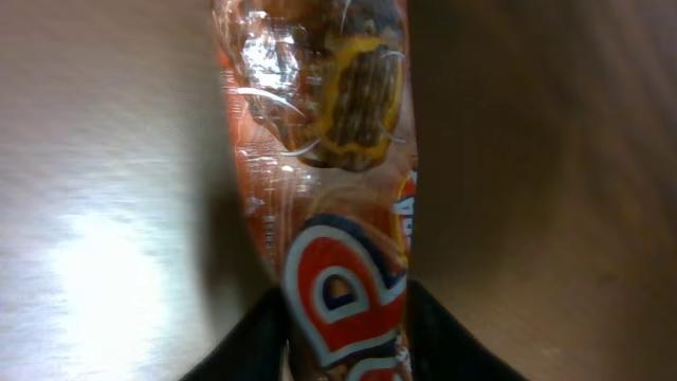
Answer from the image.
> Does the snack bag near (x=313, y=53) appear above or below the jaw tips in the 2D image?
Above
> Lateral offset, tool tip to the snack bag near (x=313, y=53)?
Left: 0.4 centimeters
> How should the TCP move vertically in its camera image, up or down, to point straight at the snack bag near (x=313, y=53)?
Up
